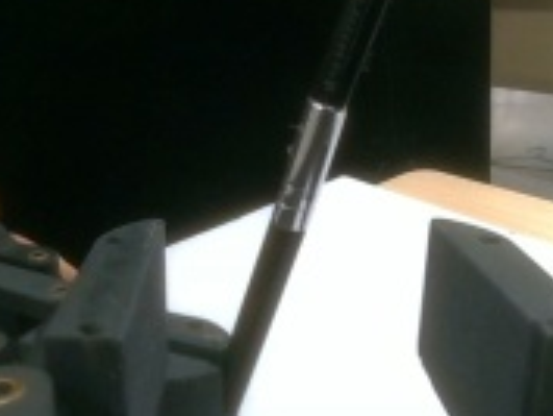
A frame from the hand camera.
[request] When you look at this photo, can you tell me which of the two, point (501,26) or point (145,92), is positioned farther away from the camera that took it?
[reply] point (501,26)
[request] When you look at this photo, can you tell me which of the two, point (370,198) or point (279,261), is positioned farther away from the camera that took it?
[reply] point (370,198)
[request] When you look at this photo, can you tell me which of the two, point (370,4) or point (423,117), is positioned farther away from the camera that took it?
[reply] point (423,117)
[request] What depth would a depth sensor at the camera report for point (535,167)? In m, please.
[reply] 2.21 m
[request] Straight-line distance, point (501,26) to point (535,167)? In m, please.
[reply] 0.53 m
